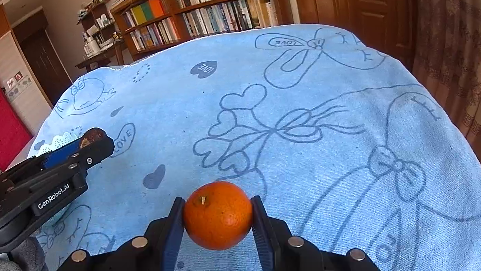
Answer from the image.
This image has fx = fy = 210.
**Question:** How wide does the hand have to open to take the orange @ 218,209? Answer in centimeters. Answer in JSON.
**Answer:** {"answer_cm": 3.5}

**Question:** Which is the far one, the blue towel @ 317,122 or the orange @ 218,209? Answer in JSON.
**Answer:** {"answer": "blue towel"}

